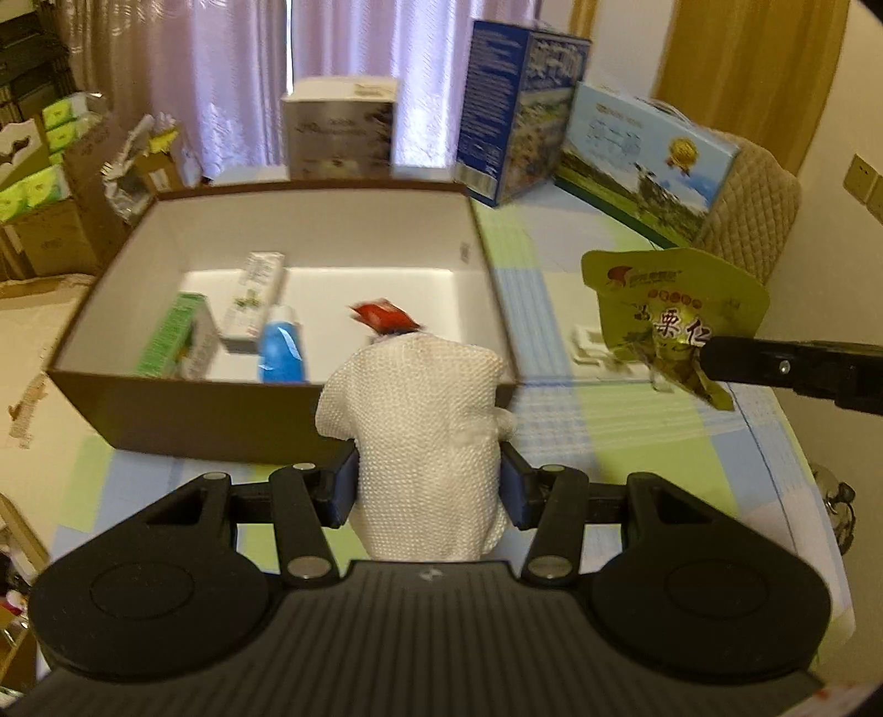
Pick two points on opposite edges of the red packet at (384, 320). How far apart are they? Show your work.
Physical size ≈ 3.2 cm
Edges: (376, 333), (394, 305)
Size in the image = √((394 − 376)² + (333 − 305)²) = 33 px
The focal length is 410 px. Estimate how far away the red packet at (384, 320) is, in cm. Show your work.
Depth = focal length × physical size ÷ size in the image = 410 × 3.2 ÷ 33 = 39.8 cm
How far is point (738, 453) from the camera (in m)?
0.35
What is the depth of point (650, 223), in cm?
58.4
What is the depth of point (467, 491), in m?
0.12
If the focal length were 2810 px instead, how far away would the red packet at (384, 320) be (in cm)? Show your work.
Depth = focal length × physical size ÷ size in the image = 2810 × 3.2 ÷ 33 = 272.5 cm
